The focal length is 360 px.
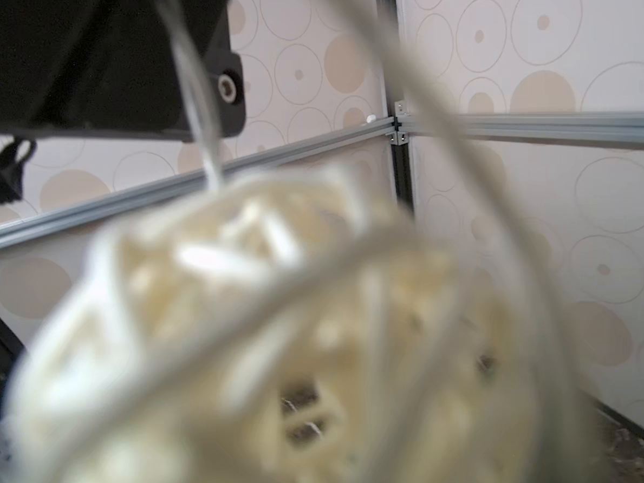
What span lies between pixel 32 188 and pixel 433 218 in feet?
2.57

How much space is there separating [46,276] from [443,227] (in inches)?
31.17

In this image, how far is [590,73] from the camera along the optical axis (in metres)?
0.49

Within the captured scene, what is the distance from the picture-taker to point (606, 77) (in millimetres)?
476

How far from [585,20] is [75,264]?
84.9 cm

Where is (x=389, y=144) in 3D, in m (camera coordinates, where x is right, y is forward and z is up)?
(0.161, 0.870, 0.216)

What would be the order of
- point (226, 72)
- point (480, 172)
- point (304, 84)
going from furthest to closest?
point (304, 84) → point (480, 172) → point (226, 72)

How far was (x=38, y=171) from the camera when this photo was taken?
0.58 meters

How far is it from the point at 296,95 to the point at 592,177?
526 millimetres

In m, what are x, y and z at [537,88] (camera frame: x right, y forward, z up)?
(0.327, 0.559, 0.217)

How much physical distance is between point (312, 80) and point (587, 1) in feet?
1.49

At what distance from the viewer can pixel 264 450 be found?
0.08 metres

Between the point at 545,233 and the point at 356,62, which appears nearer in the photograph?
the point at 545,233

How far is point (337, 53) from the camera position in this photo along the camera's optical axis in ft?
2.48

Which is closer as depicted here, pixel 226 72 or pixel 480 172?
pixel 226 72

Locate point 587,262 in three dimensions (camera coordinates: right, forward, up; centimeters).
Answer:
(42.1, 57.9, -3.1)

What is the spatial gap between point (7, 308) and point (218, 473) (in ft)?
2.43

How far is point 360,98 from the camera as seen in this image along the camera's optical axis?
2.653 feet

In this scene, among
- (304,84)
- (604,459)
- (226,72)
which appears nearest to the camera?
(226,72)

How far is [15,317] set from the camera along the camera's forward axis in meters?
0.61

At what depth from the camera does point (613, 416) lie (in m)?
0.59

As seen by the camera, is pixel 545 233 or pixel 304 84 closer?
pixel 545 233

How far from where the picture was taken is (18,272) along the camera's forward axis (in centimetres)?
60.0
